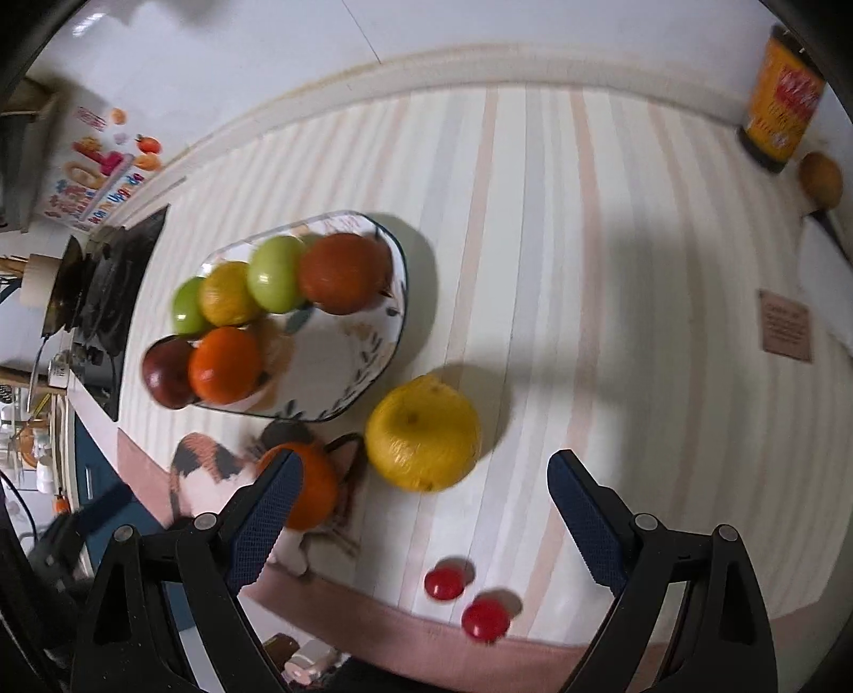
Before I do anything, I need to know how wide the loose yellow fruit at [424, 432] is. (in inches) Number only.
2.3

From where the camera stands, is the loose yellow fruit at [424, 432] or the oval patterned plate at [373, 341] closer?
loose yellow fruit

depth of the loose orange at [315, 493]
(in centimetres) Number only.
19.2

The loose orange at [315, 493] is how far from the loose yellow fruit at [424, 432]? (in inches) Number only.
3.7

